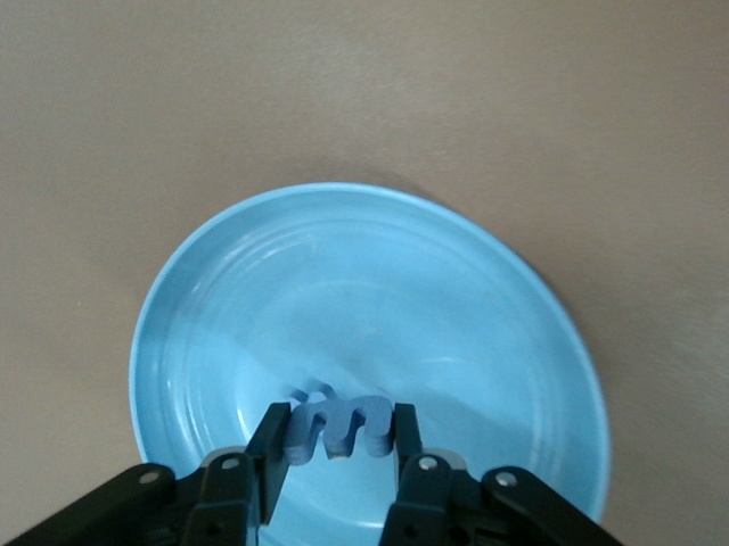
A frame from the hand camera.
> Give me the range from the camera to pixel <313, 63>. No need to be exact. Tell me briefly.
About 179 mm from the camera.
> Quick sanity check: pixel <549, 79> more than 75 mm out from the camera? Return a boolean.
True
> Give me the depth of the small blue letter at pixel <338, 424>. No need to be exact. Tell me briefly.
Approximately 143 mm.
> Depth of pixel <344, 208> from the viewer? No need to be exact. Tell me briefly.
Roughly 170 mm.
